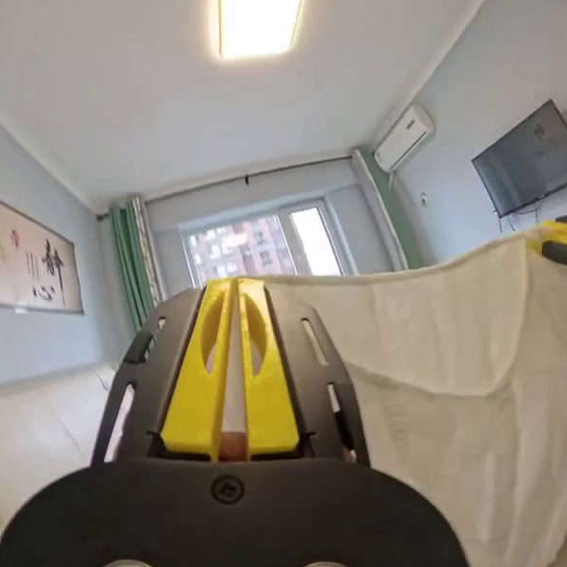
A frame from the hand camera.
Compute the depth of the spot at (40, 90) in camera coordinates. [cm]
102.4 centimetres
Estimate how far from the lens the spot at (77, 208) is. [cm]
208.0 centimetres
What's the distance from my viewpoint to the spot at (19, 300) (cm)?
108.5 centimetres
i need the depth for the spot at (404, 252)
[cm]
313.3 centimetres
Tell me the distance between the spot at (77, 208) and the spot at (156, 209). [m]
0.862 metres
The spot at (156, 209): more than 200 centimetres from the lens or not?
Yes
